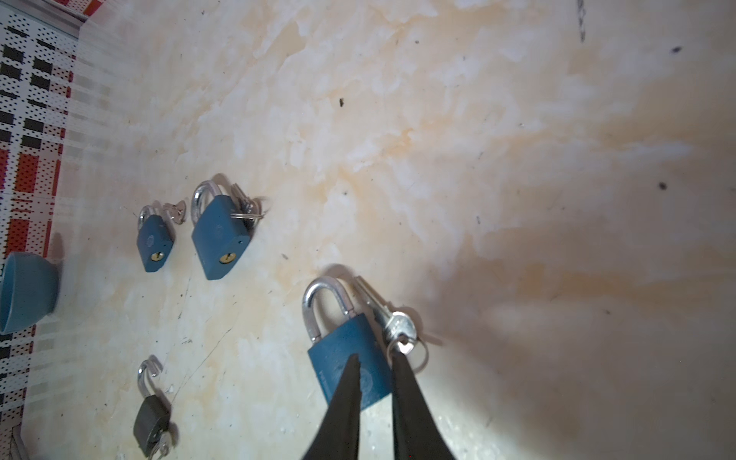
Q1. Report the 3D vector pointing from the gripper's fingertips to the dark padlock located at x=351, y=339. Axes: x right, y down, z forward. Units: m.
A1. (-0.009, -0.001, 0.025)

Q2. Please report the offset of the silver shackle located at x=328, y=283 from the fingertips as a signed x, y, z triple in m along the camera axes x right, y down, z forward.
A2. (-0.022, -0.022, 0.040)

